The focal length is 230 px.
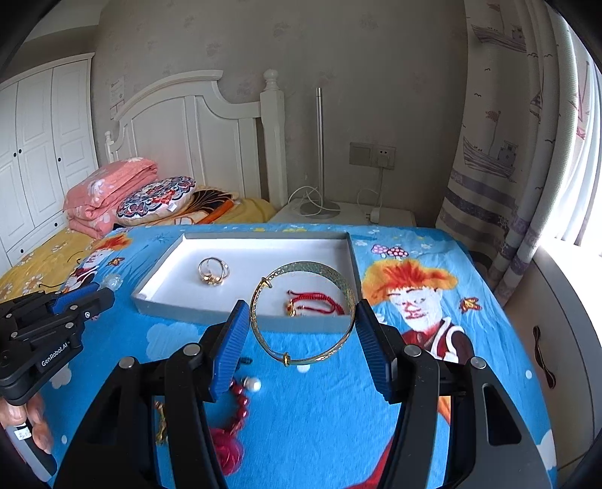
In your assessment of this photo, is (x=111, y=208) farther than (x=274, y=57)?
Yes

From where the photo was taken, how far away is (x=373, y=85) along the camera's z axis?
65.7 centimetres

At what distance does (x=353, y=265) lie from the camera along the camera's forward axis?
30.9 cm

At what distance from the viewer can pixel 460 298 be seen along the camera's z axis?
0.262 meters

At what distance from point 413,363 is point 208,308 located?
259mm

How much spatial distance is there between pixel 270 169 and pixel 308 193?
0.192 m

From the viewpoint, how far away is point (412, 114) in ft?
2.177

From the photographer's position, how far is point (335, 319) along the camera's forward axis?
22.1 centimetres

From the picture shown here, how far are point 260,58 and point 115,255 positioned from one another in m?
0.891

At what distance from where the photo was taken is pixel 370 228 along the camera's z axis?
1.424 feet

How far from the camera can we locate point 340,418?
157 mm

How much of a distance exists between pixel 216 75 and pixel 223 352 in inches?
43.27

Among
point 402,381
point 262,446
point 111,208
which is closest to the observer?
point 402,381

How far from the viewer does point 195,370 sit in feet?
0.211

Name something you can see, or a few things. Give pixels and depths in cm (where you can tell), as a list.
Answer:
- red rose charm [225,451]
- wide gold bangle [301,350]
- pearl [240,398]: 16.7 cm

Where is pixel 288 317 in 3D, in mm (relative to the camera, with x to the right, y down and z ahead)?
(-14, 67, 221)

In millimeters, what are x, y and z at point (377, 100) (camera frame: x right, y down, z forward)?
(271, -535, 681)

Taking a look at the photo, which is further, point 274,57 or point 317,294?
point 274,57
